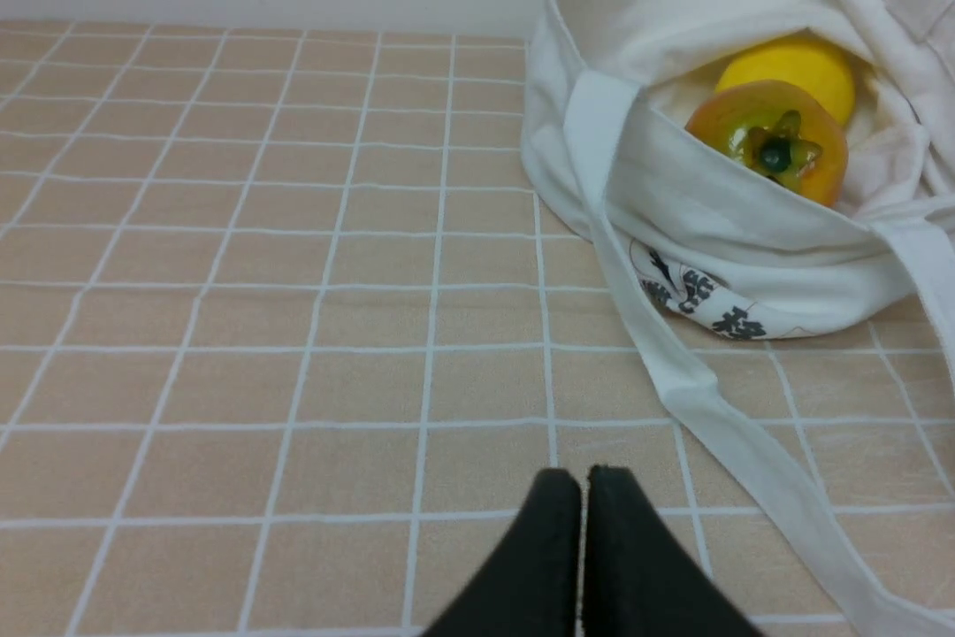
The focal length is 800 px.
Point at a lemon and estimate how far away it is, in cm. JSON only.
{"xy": [799, 58], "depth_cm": 40.2}
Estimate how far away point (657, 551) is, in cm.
8.9
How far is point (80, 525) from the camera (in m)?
0.26
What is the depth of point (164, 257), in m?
0.36
